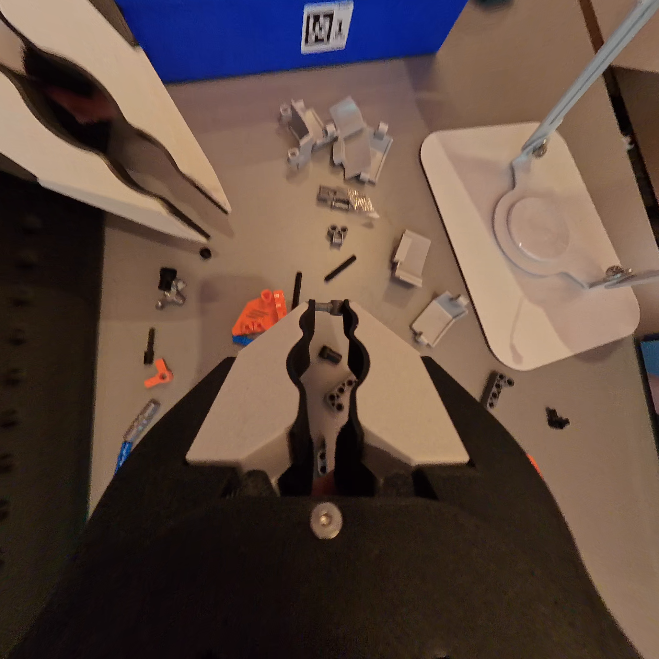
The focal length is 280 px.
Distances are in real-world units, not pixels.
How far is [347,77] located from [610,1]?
15.89 inches

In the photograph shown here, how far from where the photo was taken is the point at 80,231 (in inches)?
6.81

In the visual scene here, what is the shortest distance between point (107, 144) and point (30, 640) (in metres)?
0.26

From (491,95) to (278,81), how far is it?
0.21m

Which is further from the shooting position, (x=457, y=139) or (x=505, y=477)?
(x=457, y=139)

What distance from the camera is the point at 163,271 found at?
18.3 centimetres

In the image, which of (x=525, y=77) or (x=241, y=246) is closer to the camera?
(x=241, y=246)

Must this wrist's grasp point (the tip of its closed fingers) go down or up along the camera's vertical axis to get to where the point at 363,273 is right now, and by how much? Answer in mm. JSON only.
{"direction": "up", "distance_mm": 29}

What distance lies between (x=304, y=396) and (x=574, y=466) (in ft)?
0.85

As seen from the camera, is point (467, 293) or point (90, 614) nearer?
point (90, 614)

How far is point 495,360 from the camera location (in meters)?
0.23

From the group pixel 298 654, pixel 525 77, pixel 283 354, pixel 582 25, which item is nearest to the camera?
pixel 298 654

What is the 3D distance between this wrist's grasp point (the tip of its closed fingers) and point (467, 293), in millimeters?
141

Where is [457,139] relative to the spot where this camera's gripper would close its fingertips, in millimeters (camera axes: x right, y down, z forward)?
(118, -163, 106)

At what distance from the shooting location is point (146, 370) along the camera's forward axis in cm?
17.7

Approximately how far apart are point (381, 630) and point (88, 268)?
22.4 cm

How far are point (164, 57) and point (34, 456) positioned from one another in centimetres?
26.9

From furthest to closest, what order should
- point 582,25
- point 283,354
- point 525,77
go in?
point 582,25 → point 525,77 → point 283,354

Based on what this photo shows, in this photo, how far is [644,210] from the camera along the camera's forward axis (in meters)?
0.29

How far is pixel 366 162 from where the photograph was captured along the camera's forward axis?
221 mm

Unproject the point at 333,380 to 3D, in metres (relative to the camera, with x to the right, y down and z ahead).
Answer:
(0.003, 0.037, 0.198)

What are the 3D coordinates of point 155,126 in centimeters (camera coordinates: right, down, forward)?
(-7.4, -8.6, 11.7)

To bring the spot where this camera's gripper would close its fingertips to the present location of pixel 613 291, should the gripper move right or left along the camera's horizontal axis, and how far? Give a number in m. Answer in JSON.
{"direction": "right", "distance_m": 0.262}

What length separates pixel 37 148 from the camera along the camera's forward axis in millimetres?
109

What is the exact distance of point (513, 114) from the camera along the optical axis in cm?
28.2

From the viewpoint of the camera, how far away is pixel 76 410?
0.515 ft

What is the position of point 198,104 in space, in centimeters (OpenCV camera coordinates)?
(-10.4, -18.0, 22.0)
